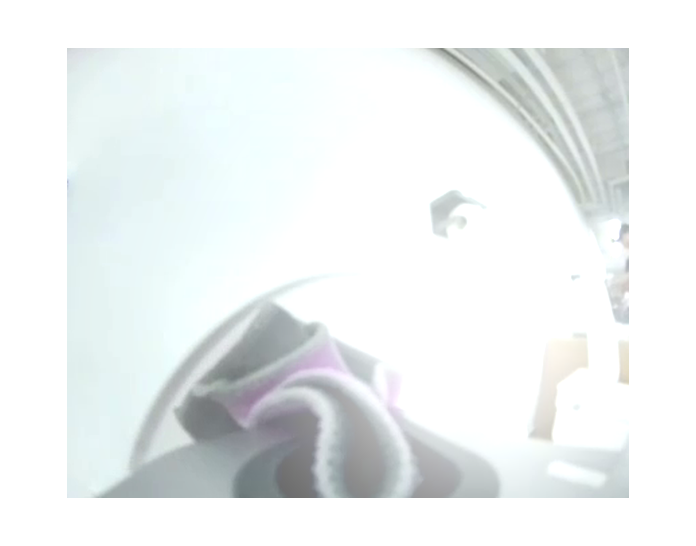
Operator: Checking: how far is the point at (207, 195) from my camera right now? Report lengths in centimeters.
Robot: The depth is 34.5 centimeters.
